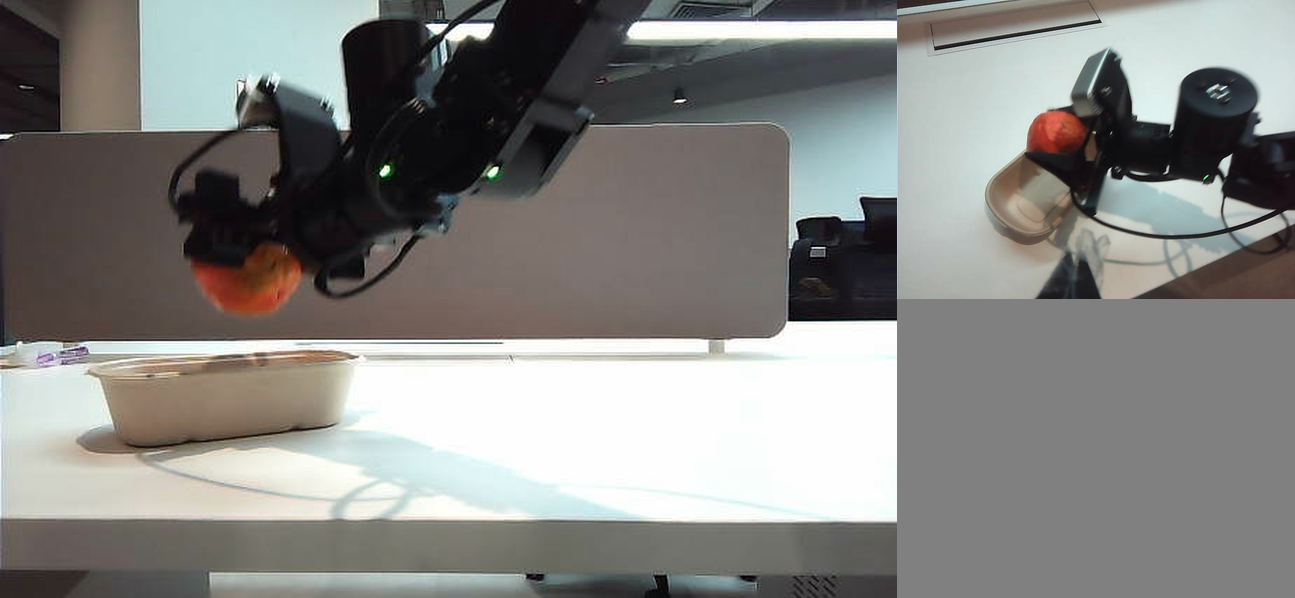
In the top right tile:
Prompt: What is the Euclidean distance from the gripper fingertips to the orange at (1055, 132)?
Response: 0.232 metres

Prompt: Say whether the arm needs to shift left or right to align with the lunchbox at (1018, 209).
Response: left

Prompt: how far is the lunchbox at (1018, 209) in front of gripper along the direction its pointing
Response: 0.258 metres

